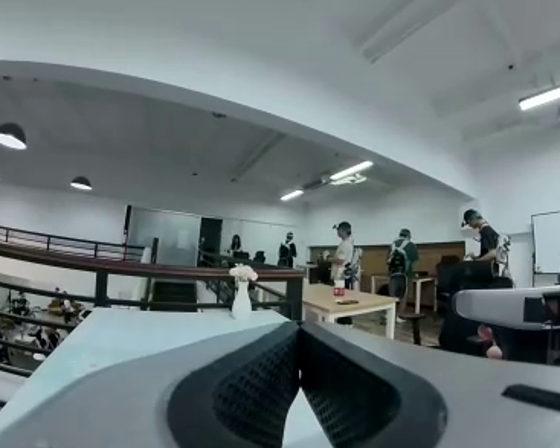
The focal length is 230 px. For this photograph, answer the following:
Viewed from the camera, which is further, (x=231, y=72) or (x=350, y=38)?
(x=350, y=38)

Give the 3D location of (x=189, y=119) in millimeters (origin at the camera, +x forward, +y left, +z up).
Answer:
(4254, 1849, 2096)

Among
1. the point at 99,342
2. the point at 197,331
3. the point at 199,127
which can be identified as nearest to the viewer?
the point at 99,342

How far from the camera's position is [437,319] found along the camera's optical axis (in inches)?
137.75

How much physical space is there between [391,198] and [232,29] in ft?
16.172

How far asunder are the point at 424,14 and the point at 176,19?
2.412 meters

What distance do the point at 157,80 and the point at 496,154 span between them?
16.495 feet

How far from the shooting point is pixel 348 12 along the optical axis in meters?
1.843

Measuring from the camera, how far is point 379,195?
5554mm

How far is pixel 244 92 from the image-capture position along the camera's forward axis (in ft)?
5.105

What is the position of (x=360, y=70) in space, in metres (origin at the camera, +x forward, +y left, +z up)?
(2.255, -0.929, 1.791)

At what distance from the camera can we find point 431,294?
4.005 m

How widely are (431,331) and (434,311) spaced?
119.9cm

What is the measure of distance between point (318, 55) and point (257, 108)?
1.110 meters

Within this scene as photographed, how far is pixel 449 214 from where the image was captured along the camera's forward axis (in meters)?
3.857

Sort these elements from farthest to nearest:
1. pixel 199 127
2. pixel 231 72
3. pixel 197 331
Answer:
1. pixel 199 127
2. pixel 231 72
3. pixel 197 331

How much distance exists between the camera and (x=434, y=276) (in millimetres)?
3895

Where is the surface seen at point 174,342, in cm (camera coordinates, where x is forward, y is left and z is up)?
(79.6, 40.2, -45.3)

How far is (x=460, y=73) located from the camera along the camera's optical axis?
2240mm

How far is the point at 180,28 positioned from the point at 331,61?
4.958 feet

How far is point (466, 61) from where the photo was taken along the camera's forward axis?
2019 mm

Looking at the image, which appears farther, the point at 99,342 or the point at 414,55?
the point at 414,55

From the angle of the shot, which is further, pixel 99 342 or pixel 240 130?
pixel 240 130
